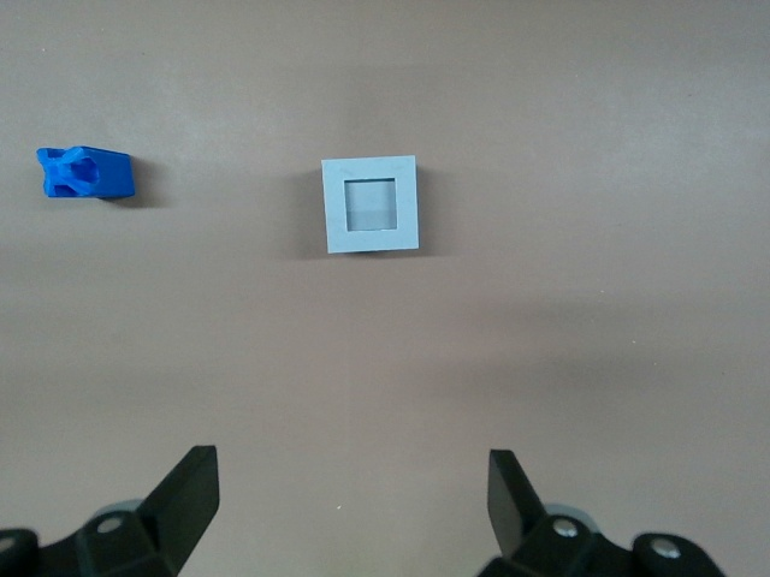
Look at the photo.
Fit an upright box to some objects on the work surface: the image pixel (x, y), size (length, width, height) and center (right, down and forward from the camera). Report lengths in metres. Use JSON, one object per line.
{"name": "blue plastic block", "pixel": [88, 172], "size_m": [0.052, 0.047, 0.089], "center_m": [-0.297, -0.116, 0.472]}

